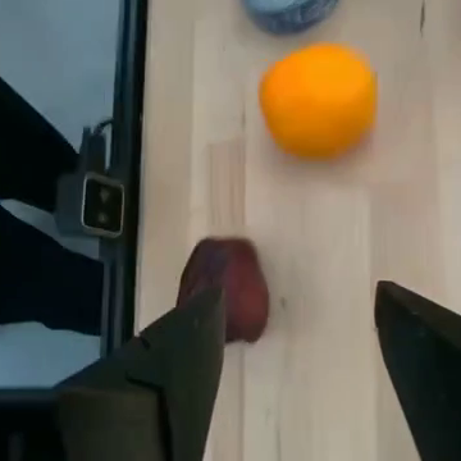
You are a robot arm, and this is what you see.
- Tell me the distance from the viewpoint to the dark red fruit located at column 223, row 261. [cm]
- 27.2cm.
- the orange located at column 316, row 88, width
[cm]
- 7.4cm.
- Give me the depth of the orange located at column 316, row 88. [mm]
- 253mm.
